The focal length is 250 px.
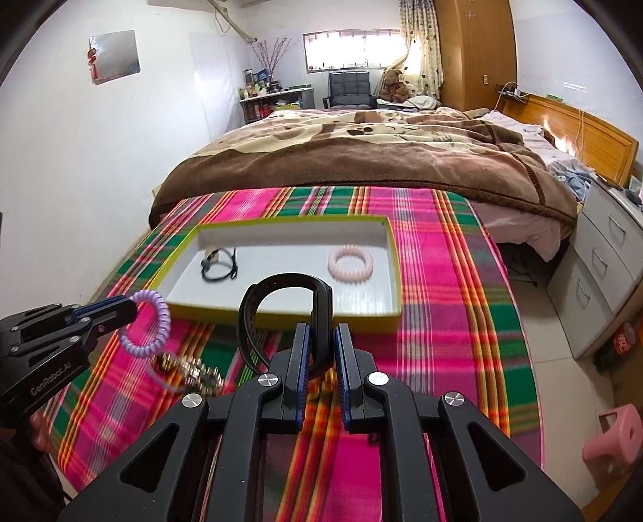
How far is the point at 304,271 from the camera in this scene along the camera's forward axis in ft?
0.930

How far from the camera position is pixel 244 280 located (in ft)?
0.929

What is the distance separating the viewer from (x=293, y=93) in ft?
7.155

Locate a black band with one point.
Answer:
[281, 297]

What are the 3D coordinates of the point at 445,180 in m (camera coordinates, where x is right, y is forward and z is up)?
(0.381, 0.642, 0.271)

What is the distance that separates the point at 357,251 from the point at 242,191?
31.3 centimetres

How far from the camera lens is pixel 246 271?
0.295 meters

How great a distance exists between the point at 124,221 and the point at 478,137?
2043 mm

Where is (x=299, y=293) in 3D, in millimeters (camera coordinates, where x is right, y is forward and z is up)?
(-20, 259, -25)

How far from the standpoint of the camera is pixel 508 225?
618 mm

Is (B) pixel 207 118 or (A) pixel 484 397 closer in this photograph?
(A) pixel 484 397

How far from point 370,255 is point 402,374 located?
0.144m

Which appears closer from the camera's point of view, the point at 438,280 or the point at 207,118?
the point at 438,280

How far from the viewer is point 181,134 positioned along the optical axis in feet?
4.921

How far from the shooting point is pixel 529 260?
2.843 ft

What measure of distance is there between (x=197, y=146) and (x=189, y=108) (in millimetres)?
358

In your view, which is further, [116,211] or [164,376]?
[116,211]

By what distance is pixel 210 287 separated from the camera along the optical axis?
28.1cm

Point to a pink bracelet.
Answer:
(350, 263)
